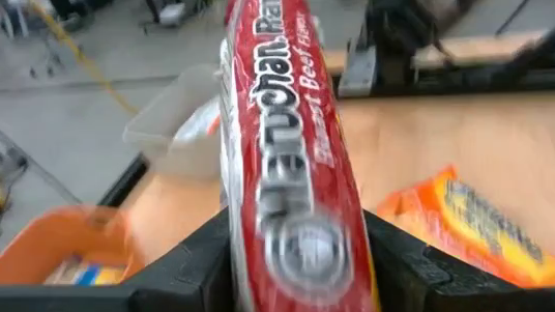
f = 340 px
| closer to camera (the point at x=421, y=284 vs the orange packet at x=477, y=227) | point at x=421, y=284 |
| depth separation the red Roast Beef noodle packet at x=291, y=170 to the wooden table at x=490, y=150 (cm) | 31.8 |
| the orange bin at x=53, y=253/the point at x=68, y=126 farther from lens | point at x=68, y=126 |
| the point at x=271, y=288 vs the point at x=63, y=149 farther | point at x=63, y=149 |
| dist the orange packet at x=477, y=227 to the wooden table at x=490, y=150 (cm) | 14.3 |
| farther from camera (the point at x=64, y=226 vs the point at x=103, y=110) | point at x=103, y=110 |
